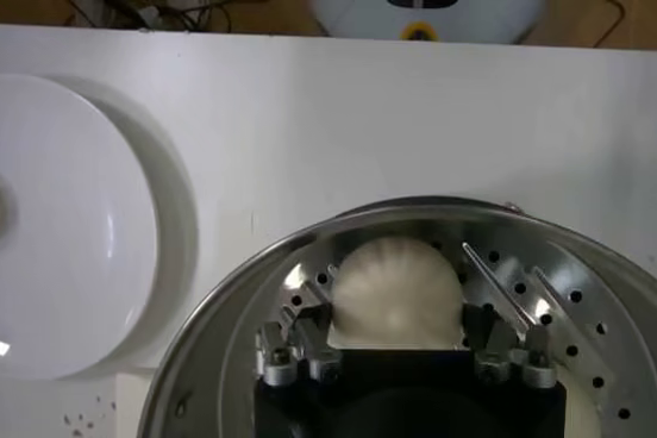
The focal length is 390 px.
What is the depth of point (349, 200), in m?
0.393
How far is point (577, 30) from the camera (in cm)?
94.0
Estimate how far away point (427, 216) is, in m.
0.175
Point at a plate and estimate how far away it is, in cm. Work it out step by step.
Position in the image: (73, 206)
Opposite edges: (75, 94), (75, 371)
Apparent size = 371 - 94 = 277 px
Actual size ≈ 29.5 cm
Depth = focal length * actual size / apparent size = 390 * 29.5 / 277 = 41.5 cm
